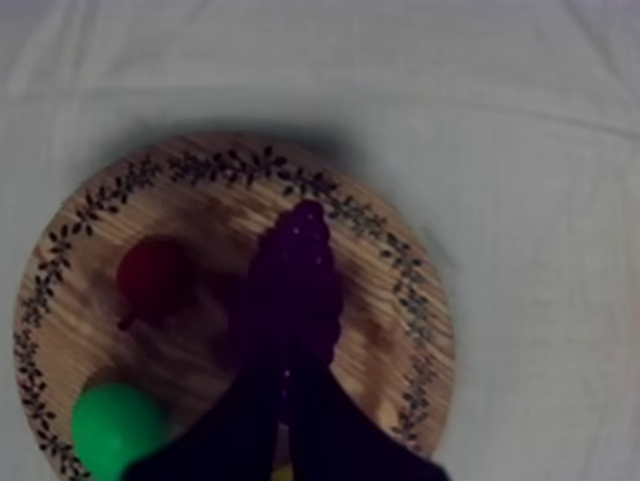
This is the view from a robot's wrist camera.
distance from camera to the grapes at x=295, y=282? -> From where the picture was taken, the grapes at x=295, y=282 is about 0.266 metres away.
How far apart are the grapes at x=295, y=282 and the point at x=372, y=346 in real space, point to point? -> Between the grapes at x=295, y=282 and the point at x=372, y=346, the distance is 0.081 metres.
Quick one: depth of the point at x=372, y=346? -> In this image, the depth of the point at x=372, y=346 is roughly 0.314 metres.
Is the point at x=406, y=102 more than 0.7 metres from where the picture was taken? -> no
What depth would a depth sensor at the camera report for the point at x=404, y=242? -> The distance between the lens and the point at x=404, y=242 is 0.311 metres.
